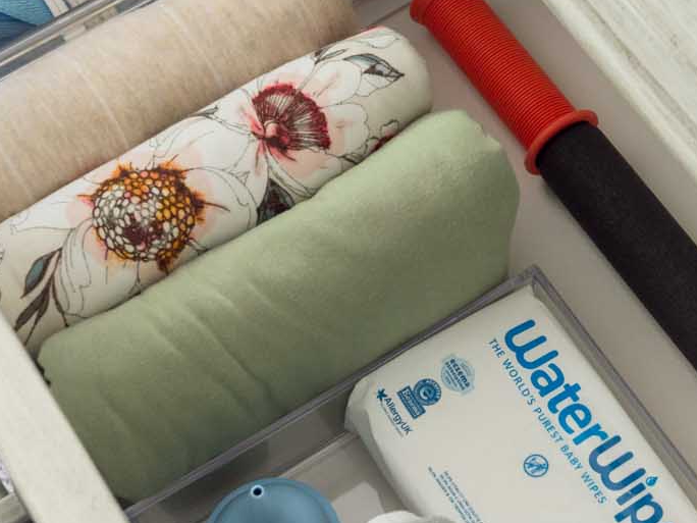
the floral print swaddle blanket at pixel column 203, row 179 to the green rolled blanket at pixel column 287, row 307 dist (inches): 2.4
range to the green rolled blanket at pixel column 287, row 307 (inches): 36.0
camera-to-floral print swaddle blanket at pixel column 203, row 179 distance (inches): 36.5
